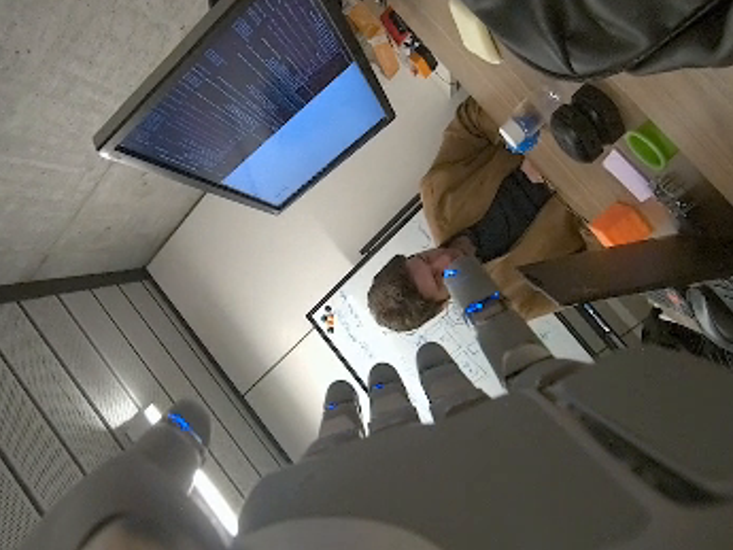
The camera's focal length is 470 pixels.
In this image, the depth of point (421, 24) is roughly 112 cm.
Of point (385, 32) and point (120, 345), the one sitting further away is point (120, 345).
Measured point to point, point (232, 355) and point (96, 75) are 155 cm apart.
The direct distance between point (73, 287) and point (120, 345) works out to 34 cm.
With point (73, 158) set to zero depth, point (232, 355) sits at 102 cm.
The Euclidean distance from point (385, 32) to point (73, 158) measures 113 cm.
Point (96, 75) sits 135 cm from the camera.
